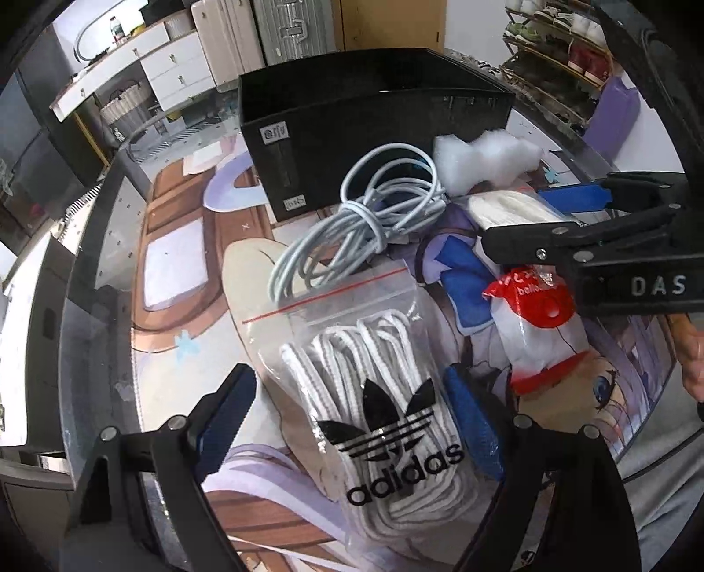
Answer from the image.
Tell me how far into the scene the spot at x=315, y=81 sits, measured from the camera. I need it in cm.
~17.7cm.
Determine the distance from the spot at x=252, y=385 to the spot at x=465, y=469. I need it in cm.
~9.5cm.
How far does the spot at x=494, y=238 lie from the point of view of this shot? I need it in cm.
~11.5cm.
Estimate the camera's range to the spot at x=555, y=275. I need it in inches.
~4.4in.
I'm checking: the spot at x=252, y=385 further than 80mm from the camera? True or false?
True.
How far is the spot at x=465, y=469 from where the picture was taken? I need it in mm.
~80mm.
